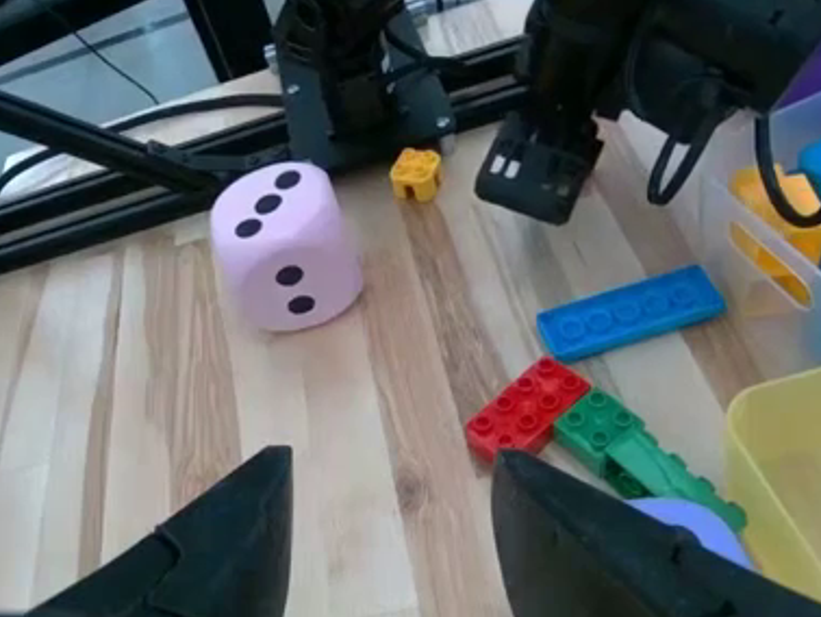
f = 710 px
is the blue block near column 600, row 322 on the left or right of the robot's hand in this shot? Right.
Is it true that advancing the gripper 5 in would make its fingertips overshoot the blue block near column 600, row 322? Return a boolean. False
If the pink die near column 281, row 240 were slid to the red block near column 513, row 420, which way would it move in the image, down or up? Down.
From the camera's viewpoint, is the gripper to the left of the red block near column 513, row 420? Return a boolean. True
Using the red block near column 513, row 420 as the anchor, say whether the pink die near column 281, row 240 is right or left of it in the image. Left.
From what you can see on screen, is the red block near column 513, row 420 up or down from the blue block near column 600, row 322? Down.
